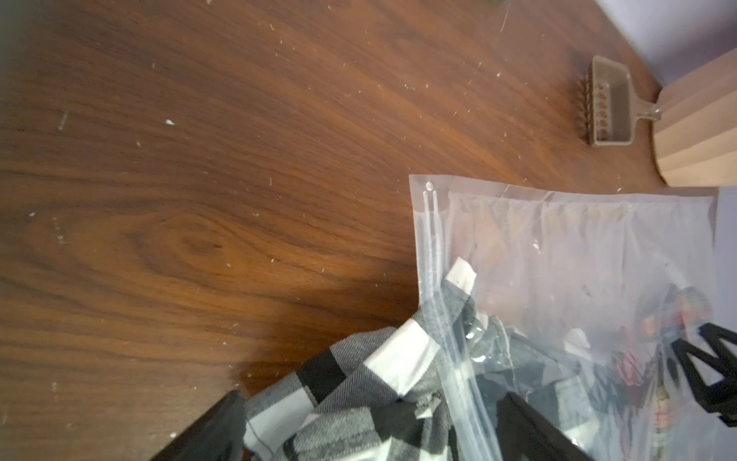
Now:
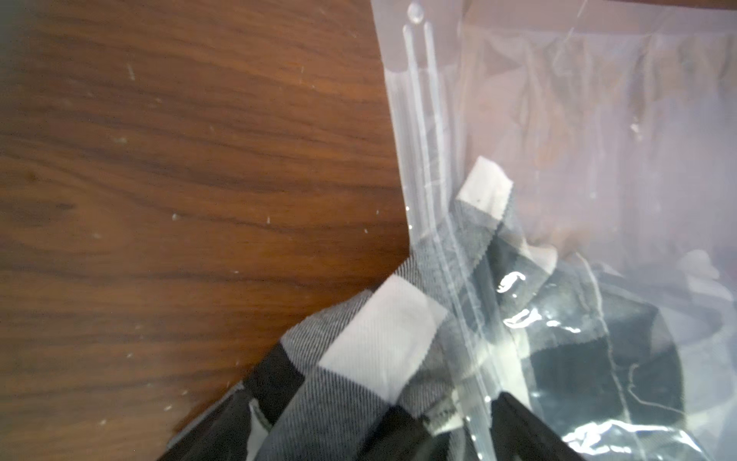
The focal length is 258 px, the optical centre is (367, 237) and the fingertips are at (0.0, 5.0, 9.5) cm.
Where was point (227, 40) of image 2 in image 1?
[321, 172]
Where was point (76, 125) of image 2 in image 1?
[236, 203]
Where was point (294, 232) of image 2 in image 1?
[335, 279]
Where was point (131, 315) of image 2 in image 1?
[233, 316]
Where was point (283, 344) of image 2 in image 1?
[332, 351]
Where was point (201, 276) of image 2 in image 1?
[278, 298]
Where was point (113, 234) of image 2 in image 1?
[237, 265]
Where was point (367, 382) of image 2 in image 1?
[389, 381]
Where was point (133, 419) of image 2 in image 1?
[214, 389]
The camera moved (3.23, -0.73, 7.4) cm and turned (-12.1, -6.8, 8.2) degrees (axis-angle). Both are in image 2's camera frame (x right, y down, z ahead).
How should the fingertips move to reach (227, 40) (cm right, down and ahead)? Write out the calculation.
Match in image 1: (321, 172)
Lens distortion: small
With the camera's turn undone = (321, 172) rotated by (12.1, 6.8, -8.2) degrees = (336, 117)
Shift in x = 336 - 227 = 109 px
Pixels from centre = 336 - 367 = -31 px
Depth = (focal length * move right - pixels from centre * move ahead) / shift = (258 * 3.23 - (-31) * 7.4) / 109 = (833.34 - (-229.4)) / 109 = 1062.74 / 109 = 9.7 cm
Right of the camera ≈ -5.3 cm
Down from the camera ≈ -7.0 cm
From the fingertips = (right, down, depth) - fingertips = (-5.3, -7.0, 9.7) - (0.0, 5.0, 9.5) = (-5.3, -12.0, 0.2) cm
Would closing now pinch that exact spot? no
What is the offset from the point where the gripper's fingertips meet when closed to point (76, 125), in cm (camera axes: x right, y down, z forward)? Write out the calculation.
Match in image 1: (236, 203)
Lens distortion: small
With the camera's turn undone = (236, 203) rotated by (12.1, 6.8, -8.2) degrees = (261, 166)
Shift in x = 261 - 76 = 185 px
Pixels from centre = 261 - 367 = -106 px
Depth = (focal length * move right - pixels from centre * move ahead) / shift = (258 * 3.23 - (-106) * 7.4) / 185 = (833.34 - (-784.4)) / 185 = 1617.74 / 185 = 8.7 cm
Right of the camera ≈ -9.8 cm
Down from the camera ≈ -3.6 cm
From the fingertips = (right, down, depth) - fingertips = (-9.8, -3.6, 8.7) - (0.0, 5.0, 9.5) = (-9.8, -8.6, -0.8) cm
Would closing now pinch that exact spot? no
